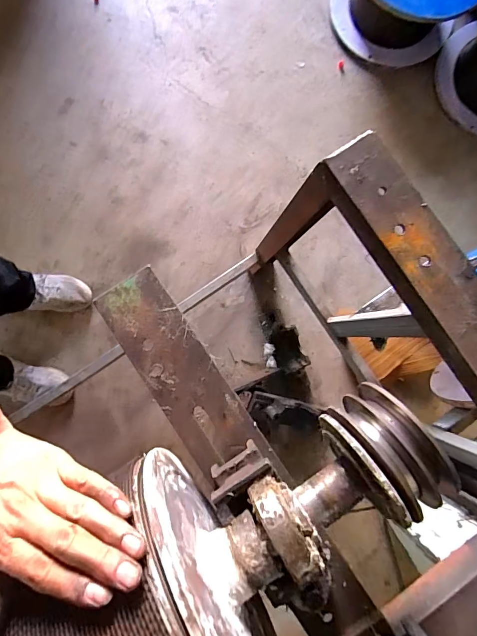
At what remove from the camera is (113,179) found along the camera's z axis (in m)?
1.122

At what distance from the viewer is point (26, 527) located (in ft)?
0.850

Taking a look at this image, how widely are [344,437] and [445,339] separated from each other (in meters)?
0.224

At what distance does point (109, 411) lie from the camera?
3.545 feet

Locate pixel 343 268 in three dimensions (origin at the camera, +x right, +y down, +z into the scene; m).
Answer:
(0.321, -0.159, 1.193)

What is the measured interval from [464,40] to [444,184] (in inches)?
19.67

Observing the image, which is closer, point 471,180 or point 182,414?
point 182,414

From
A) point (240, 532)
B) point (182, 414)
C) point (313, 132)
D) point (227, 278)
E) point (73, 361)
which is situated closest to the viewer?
point (240, 532)

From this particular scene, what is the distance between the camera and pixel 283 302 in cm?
118.6

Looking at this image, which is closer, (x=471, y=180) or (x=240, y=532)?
(x=240, y=532)

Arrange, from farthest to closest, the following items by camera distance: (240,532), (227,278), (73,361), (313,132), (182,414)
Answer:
1. (313,132)
2. (73,361)
3. (227,278)
4. (182,414)
5. (240,532)

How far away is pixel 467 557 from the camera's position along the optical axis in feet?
1.599

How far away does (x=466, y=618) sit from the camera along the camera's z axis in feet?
1.495

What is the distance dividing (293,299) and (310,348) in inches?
6.22

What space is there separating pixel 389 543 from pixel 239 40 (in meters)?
1.638

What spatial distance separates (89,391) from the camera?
1.069 metres

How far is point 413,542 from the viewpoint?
2.552 ft

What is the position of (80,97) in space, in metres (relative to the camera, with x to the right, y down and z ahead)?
(-0.508, -0.706, 1.130)

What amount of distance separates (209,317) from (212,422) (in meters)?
0.722

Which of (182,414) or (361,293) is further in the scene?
(361,293)

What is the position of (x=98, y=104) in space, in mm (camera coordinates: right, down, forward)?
(-451, -687, 1138)

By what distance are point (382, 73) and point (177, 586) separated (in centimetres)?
147.0

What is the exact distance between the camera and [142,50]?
1.150m
